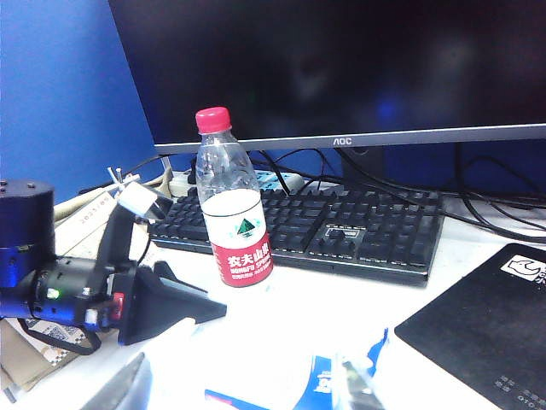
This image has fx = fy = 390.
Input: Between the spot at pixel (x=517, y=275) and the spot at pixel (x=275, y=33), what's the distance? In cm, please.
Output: 38.1 cm.
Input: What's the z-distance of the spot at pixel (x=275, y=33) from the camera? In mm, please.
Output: 461 mm.
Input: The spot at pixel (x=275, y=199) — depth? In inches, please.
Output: 23.3 in.
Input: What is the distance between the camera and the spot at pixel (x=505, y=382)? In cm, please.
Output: 31.1 cm.
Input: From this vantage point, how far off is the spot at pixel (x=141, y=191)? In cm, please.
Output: 32.8 cm.
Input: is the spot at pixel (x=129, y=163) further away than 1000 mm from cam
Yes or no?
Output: No.
